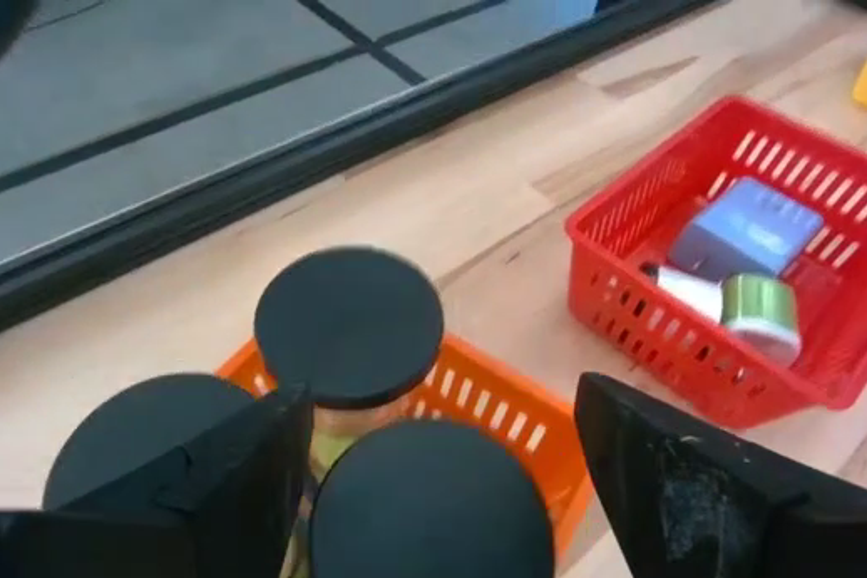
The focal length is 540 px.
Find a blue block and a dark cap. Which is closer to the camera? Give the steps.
Blue block: pixel (745, 237), depth ≈ 25.5 cm
Dark cap: pixel (348, 320), depth ≈ 12.9 cm
Comparison: 12.9 < 25.5
Closer to the camera: dark cap
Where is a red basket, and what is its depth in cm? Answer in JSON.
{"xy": [857, 277], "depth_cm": 26.2}
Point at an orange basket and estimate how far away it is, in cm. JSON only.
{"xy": [474, 392], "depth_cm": 18.5}
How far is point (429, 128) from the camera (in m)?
0.34
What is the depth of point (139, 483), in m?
0.06
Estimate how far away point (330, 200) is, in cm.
30.4
